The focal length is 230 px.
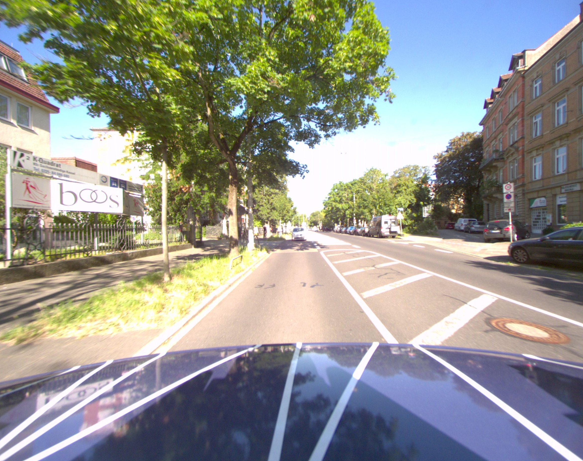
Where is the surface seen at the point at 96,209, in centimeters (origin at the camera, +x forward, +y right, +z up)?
(889, -739, 81)

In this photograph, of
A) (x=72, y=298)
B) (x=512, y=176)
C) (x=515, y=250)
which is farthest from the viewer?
(x=512, y=176)

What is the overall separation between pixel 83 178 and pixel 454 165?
5116cm

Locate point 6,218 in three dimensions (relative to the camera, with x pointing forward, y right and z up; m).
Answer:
(7.88, -9.45, 0.41)

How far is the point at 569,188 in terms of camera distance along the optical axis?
16.6 meters

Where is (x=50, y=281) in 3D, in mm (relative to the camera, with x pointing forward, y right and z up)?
(6498, -6606, -1403)

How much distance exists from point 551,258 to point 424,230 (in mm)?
21639

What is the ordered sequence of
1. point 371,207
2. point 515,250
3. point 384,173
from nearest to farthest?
point 515,250 < point 371,207 < point 384,173

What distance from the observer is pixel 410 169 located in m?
62.6

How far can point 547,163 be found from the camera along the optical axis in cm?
1887

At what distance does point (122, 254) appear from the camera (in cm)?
1036

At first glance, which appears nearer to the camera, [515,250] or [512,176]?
[515,250]

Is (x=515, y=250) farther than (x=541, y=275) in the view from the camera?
Yes

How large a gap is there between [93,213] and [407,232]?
33.0m

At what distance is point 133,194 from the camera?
11701mm

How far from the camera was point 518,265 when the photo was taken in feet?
27.9

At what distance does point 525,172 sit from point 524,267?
2074 centimetres

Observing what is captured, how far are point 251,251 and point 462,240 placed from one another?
17.3 metres

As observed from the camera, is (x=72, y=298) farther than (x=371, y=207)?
No

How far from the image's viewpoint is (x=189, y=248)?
14262mm

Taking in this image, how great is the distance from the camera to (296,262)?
1013 cm

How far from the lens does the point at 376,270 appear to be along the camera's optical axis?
7.78 meters

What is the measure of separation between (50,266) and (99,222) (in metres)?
4.90
